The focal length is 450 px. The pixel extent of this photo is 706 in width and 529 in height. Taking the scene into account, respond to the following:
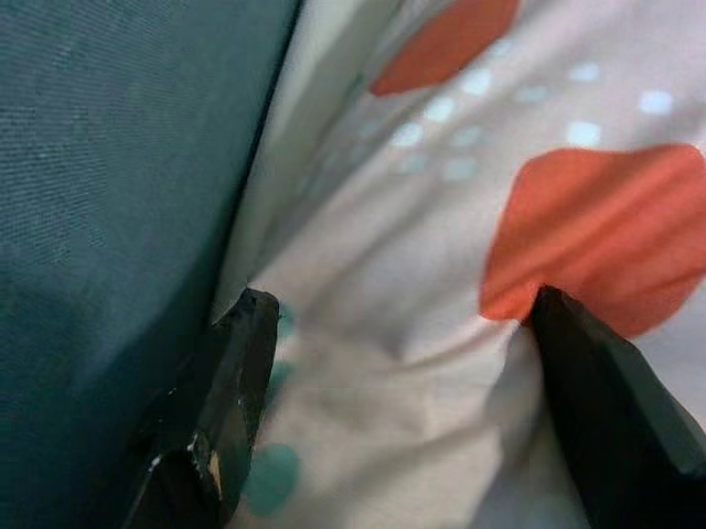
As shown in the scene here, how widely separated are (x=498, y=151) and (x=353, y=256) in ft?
0.14

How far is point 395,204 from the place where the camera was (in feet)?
0.36

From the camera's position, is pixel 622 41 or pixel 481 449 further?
pixel 622 41

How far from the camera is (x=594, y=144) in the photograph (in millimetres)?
103

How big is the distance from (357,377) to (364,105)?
9.4 centimetres

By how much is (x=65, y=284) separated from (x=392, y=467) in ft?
0.27

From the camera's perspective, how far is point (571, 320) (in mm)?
90

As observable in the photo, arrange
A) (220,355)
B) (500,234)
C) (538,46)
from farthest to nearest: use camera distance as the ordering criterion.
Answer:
(538,46), (500,234), (220,355)

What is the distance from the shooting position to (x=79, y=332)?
10.8cm

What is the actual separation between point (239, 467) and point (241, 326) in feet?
0.08

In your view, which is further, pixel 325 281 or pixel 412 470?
pixel 325 281

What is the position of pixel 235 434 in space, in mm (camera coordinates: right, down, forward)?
(-21, 29, 77)

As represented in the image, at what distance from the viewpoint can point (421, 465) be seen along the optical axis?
8.2cm

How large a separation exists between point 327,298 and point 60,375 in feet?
0.21

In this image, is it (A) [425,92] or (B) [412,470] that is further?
(A) [425,92]

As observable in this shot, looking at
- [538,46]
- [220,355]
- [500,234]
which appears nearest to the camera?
[220,355]

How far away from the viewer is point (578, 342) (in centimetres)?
8.7

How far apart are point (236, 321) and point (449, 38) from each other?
109mm

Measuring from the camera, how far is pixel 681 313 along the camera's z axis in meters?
0.10

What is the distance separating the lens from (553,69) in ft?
0.37

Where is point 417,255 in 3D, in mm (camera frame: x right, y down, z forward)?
(13, -2, 101)

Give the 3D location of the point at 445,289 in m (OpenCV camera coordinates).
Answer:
(0.019, 0.005, 0.099)

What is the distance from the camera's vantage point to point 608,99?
0.348 ft
